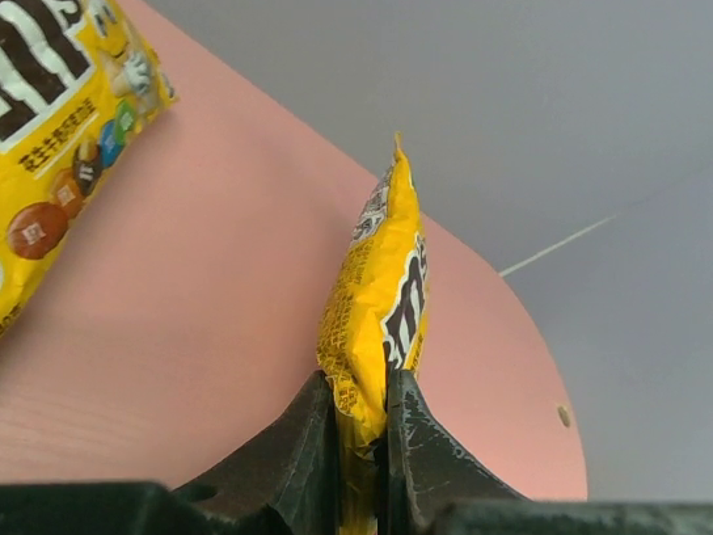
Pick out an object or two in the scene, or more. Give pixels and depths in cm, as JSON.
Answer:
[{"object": "packet", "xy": [378, 287], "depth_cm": 13.8}, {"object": "pink board", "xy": [212, 295], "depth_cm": 17.3}]

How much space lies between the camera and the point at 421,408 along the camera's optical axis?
0.110 m

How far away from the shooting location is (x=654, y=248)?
2.239 ft

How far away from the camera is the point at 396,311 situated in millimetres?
137

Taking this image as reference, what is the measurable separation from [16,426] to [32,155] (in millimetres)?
56

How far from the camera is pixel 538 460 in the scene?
0.280m

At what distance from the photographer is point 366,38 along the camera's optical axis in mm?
434

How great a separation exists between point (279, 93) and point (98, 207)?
1.090ft

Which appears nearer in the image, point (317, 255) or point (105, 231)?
point (105, 231)

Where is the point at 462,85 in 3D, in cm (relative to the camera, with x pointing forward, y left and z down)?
(49.1, -9.3, -15.8)

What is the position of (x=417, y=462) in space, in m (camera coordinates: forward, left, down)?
(0.083, -0.009, 0.029)

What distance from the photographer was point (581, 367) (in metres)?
0.698

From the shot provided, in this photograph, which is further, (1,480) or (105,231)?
(105,231)

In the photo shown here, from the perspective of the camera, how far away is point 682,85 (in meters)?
0.541

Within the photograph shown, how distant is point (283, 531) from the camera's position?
62mm

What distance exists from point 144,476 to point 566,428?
26.8cm

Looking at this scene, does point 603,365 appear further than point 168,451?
Yes

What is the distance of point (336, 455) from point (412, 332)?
44 mm
